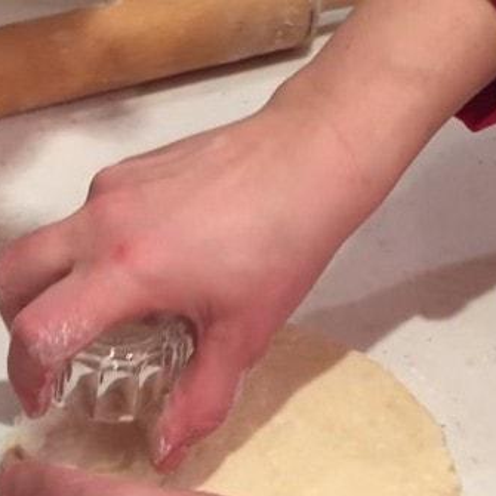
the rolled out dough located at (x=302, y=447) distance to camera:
95.6 cm
